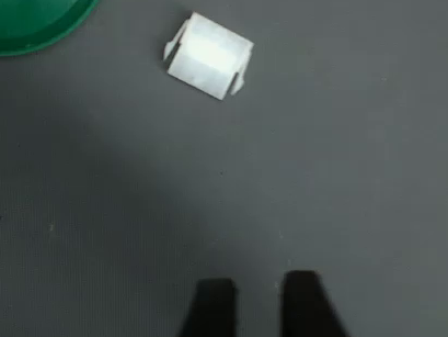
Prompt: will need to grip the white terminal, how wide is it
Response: 3.0 cm.

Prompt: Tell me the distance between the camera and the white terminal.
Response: 24.4 cm.

